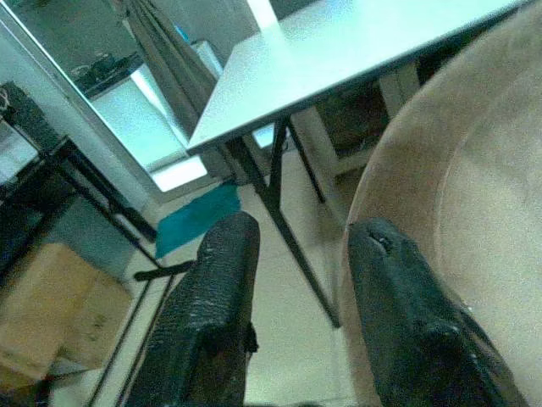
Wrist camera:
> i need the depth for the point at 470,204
31.8 centimeters
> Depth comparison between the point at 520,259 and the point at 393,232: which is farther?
the point at 520,259
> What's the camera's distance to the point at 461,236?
30.4 centimeters
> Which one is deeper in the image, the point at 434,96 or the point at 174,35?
the point at 174,35
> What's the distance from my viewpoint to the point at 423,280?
6.8 centimeters
